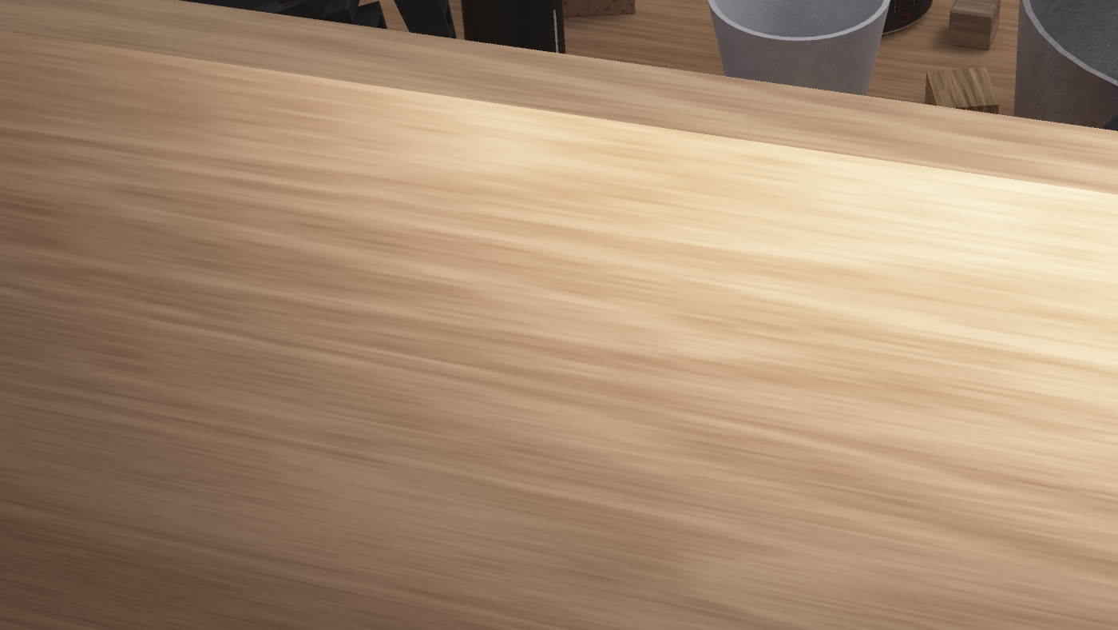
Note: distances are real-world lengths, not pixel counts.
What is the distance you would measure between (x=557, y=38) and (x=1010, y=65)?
0.779ft

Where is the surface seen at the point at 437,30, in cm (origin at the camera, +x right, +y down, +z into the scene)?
(-4.4, -10.3, 84.1)

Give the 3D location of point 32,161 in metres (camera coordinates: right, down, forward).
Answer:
(-0.115, -0.033, 0.503)

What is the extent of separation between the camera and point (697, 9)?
1.27 metres

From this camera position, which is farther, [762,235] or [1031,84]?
[1031,84]

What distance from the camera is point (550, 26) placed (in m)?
1.21

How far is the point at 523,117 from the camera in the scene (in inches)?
17.74

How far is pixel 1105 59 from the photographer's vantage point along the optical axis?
116.5 centimetres

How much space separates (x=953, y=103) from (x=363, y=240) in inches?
28.19

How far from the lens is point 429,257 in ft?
1.58

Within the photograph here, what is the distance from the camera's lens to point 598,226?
0.46 m

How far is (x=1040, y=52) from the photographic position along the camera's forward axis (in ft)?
3.37

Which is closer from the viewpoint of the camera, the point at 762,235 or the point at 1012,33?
the point at 762,235

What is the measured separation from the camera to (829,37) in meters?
1.10

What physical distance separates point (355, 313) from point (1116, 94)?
1.884ft

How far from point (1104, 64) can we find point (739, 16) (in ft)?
0.61

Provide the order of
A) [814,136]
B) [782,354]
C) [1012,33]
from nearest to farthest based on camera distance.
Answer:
[814,136]
[782,354]
[1012,33]

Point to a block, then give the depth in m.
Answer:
(973,23), 1.214 m
